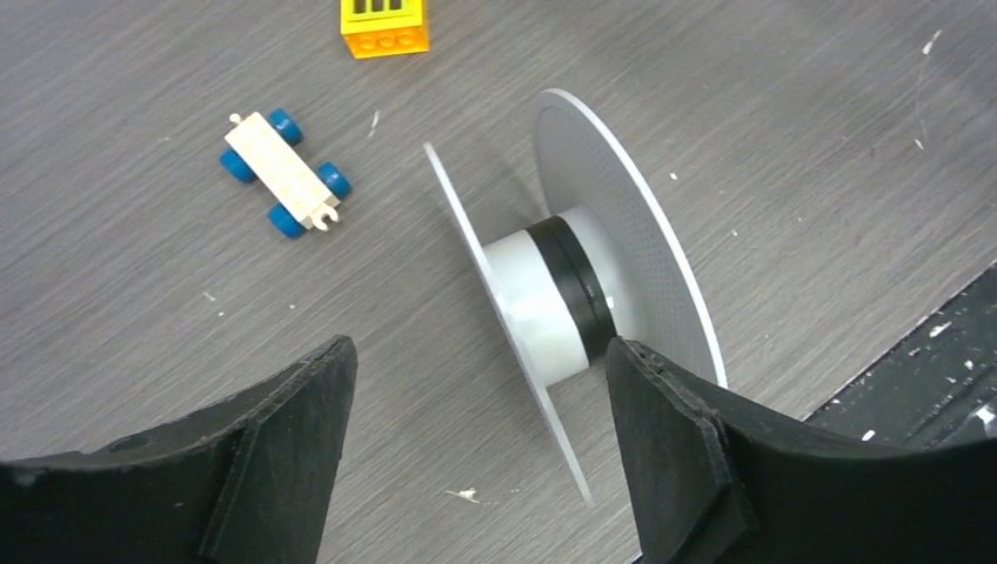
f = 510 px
Along the approach direction, how far is the yellow block at [382, 24] past the fingertips?
[a] 32.4 cm
[b] 15.9 cm
Answer:
[a] 32.4 cm
How far away along the pointing direction is the toy car at [261, 158] from the gripper fingertips?
[a] 15.1 cm
[b] 23.3 cm
Answer:
[b] 23.3 cm
The spool at [587, 275]: how far in front of the fingers, along the direction the hand points?
[a] 7.1 cm
[b] 4.0 cm
[c] 2.2 cm
Answer:
[a] 7.1 cm
Is the yellow block at [382, 24] on the gripper's right or left side?
[a] left
[b] right
Answer:
[a] left
Say whether the arm needs to shift left or right to align with the spool at [587, 275].
[a] right
[b] left
Answer:
[a] right
